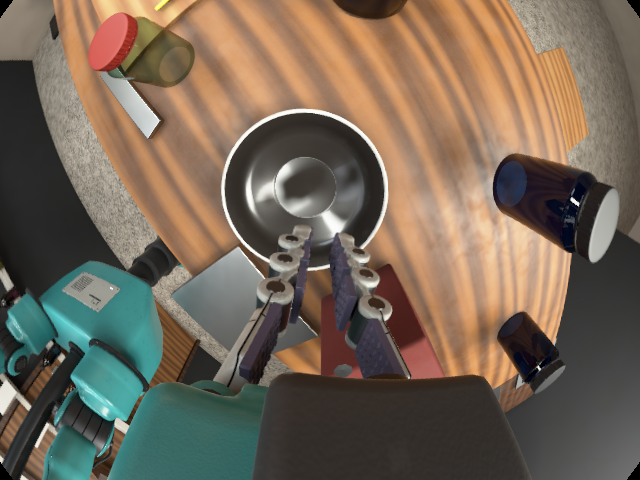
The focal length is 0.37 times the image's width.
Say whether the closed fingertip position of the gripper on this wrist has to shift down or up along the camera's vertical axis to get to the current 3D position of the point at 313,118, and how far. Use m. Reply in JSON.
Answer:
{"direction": "up", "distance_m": 0.134}

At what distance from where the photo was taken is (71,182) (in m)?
1.147

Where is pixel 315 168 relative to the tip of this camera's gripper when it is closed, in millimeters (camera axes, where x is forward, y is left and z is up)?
(120, 6, 95)

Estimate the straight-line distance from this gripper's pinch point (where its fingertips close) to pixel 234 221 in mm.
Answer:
148

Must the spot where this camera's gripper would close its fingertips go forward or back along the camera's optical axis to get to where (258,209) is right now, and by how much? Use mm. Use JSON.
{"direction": "forward", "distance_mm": 132}

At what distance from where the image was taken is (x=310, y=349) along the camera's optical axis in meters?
0.408

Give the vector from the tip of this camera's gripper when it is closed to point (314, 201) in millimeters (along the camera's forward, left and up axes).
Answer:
(137, 8, 58)

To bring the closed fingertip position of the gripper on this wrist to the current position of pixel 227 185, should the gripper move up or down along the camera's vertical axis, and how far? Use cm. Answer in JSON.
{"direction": "up", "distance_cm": 7.0}

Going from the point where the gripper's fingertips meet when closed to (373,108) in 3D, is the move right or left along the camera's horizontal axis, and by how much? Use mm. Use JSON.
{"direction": "right", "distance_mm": 63}

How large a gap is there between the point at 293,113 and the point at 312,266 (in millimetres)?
171

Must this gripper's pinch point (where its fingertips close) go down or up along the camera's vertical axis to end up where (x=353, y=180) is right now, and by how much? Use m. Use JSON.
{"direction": "up", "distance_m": 0.080}

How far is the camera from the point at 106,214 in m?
1.277

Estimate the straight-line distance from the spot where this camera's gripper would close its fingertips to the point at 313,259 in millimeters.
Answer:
135

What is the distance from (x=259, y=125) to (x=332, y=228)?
15.0 cm

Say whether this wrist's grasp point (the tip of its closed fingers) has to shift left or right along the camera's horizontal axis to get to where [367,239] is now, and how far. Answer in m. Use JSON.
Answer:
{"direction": "right", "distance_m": 0.052}

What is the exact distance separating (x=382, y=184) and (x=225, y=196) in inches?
6.70

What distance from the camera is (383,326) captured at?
0.275 feet

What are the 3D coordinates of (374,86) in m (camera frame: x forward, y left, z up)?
(0.233, -0.065, 0.182)

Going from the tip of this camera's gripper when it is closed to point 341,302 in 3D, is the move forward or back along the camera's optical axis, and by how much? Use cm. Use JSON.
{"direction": "back", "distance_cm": 4.3}

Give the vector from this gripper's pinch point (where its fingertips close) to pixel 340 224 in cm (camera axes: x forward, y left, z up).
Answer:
(14.0, -2.5, 2.9)
